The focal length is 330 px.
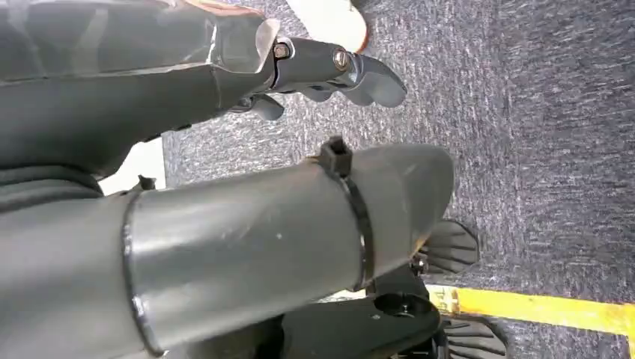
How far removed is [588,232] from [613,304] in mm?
104

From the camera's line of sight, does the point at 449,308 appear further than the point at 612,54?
Yes

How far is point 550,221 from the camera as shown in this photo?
49.7 cm

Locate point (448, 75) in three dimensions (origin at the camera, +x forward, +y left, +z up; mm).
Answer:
(581, -237, 190)

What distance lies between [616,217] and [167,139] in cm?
115.5

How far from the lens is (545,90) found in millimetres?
497

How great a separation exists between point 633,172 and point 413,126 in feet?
1.05

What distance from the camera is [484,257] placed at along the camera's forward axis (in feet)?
1.81

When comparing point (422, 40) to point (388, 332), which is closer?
point (388, 332)

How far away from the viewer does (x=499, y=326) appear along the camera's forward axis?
0.54 meters

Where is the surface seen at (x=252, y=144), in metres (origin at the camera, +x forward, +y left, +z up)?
(0.868, 0.170, 0.098)

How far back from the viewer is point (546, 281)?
502 mm

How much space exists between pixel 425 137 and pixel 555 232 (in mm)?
255

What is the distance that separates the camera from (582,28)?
0.47 m

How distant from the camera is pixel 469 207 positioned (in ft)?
1.85

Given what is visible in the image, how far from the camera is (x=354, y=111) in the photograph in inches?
27.36

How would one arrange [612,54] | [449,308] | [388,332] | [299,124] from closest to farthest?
1. [388,332]
2. [612,54]
3. [449,308]
4. [299,124]

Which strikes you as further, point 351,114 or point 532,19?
point 351,114

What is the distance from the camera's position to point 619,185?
1.475 ft

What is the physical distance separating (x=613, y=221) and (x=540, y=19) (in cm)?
32.1

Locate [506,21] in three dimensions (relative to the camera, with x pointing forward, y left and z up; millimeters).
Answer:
(526, -310, 262)

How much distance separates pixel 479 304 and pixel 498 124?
309 millimetres

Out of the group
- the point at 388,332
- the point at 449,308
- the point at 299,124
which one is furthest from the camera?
the point at 299,124
